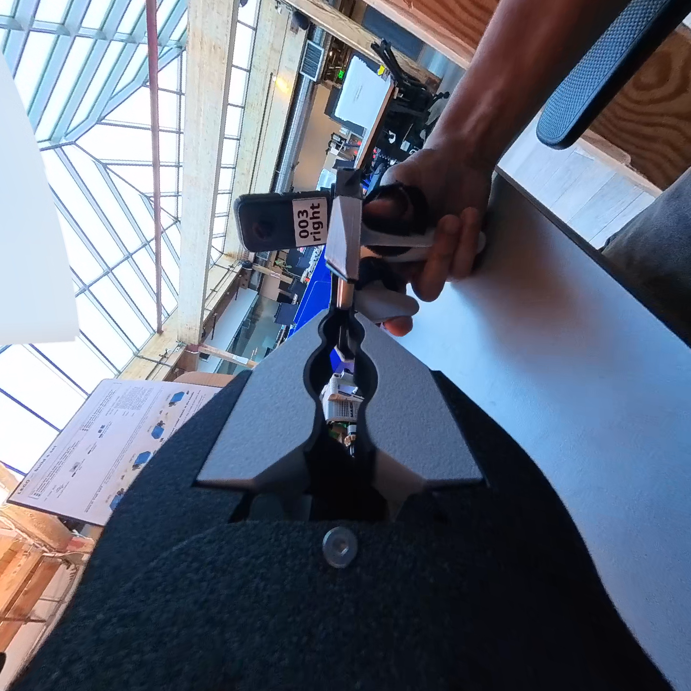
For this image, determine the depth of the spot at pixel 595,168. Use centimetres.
107.0 cm.
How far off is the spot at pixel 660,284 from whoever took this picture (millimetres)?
245 mm.
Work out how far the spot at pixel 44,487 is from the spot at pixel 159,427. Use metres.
0.240 m.
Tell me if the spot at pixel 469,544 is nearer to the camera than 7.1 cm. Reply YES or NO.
YES.
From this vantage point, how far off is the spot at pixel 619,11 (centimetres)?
18.2 cm.
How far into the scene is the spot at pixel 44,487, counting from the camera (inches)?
22.7 in.
